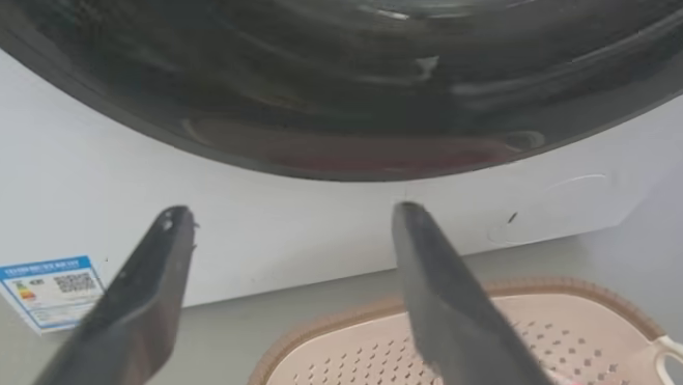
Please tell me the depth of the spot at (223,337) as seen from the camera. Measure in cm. 49.6 cm
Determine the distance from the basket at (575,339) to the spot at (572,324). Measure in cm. 1.6 cm
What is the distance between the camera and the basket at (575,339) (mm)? 416 mm
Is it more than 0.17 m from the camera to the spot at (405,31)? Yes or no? yes
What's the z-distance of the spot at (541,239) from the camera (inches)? 22.5 in
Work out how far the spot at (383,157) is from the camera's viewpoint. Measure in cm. 31.2 cm
